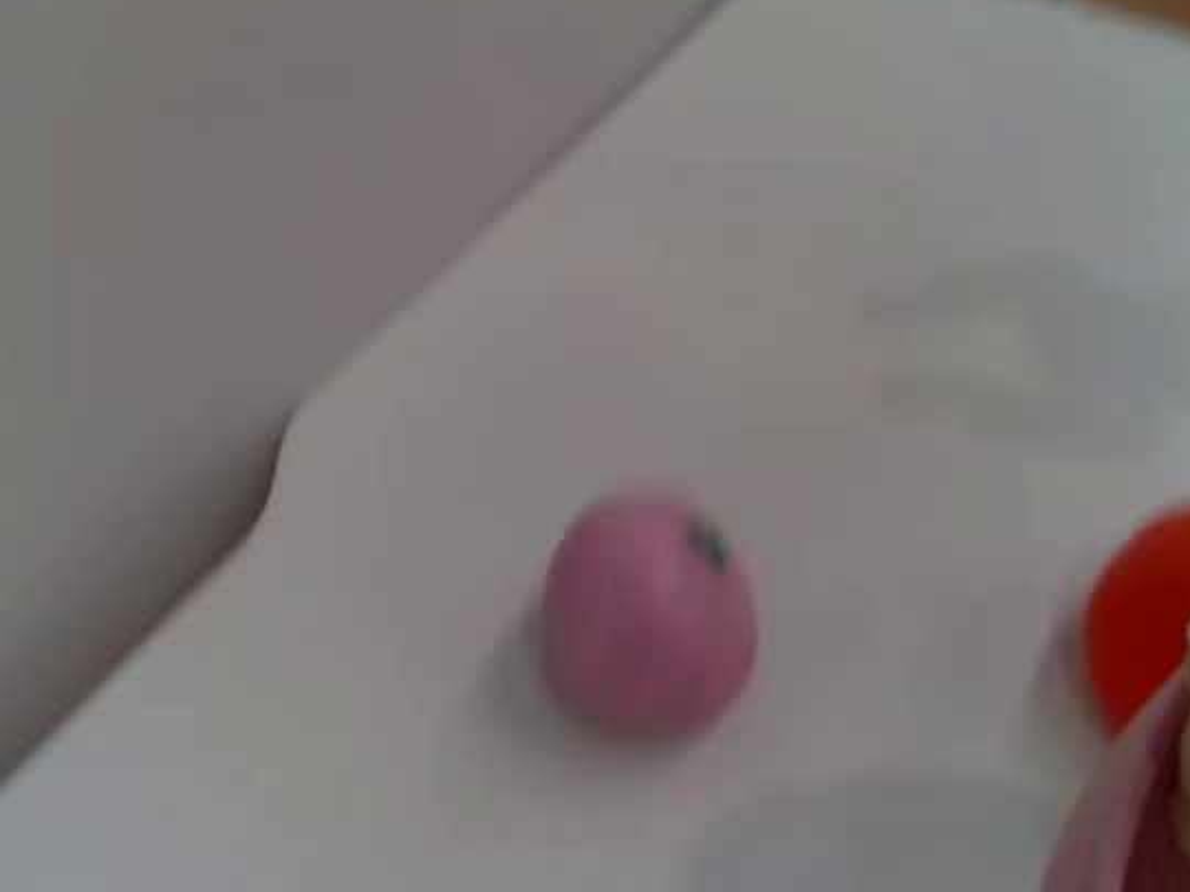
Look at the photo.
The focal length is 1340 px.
Depth estimate for the small pink ball at pixel (651, 613), please.
Answer:
13.9 inches
Determine whether the small pink ball at pixel (651, 613) is narrower than 1 inch. True or false?
Answer:
false
